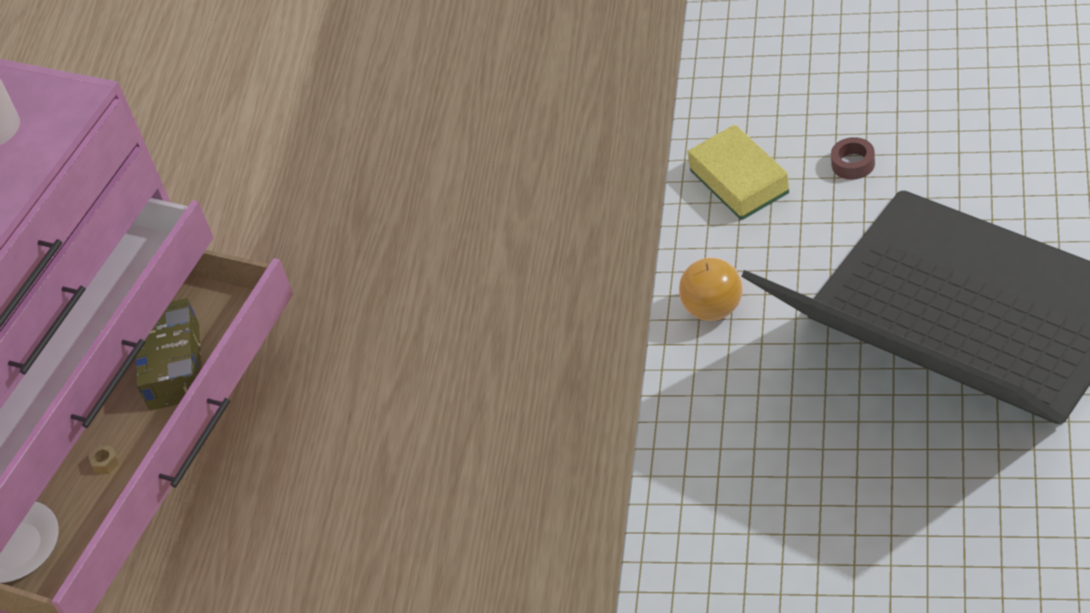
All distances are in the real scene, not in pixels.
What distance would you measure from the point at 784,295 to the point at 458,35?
1.961 meters

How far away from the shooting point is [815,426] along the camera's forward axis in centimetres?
206.6

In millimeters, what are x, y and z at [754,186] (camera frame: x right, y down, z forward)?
(234, -134, 2255)

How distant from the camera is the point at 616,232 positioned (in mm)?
3422

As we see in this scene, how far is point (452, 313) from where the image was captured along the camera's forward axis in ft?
11.028

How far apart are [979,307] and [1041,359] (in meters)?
0.093

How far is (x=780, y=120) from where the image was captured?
236.5 cm

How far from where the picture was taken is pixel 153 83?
387.5cm

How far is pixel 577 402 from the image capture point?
10.481ft

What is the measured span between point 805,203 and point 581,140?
4.409 ft

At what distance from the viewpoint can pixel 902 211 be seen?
222.4 centimetres

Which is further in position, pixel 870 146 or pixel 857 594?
pixel 870 146

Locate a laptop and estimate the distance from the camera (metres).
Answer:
[963,304], 2.124 metres

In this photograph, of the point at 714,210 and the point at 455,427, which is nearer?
the point at 714,210

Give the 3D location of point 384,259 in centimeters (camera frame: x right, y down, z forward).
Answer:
(-27.7, -8.1, 346.9)

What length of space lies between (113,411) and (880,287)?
147.0 centimetres

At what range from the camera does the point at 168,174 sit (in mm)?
3699

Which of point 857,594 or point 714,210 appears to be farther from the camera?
point 714,210
